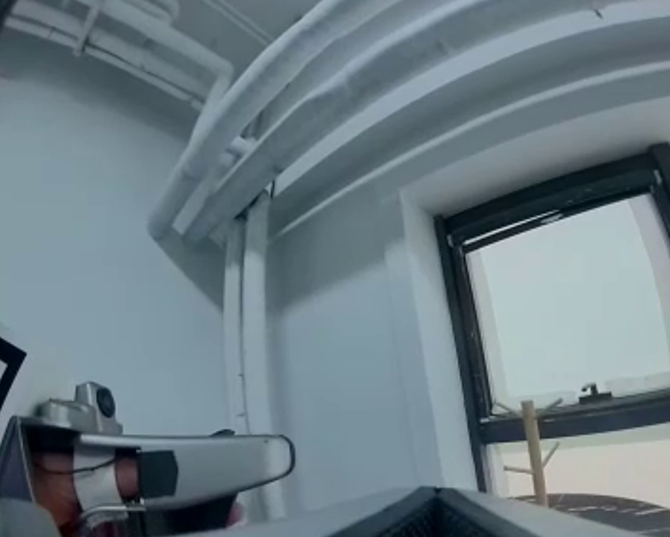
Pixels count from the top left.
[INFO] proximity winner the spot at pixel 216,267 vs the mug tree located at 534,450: The mug tree located at 534,450.
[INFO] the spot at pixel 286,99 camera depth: 62.1 in.
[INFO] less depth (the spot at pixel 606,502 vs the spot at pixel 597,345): The spot at pixel 606,502.
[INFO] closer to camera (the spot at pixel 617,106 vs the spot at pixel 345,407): The spot at pixel 617,106.
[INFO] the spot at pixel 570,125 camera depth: 26.2 in.
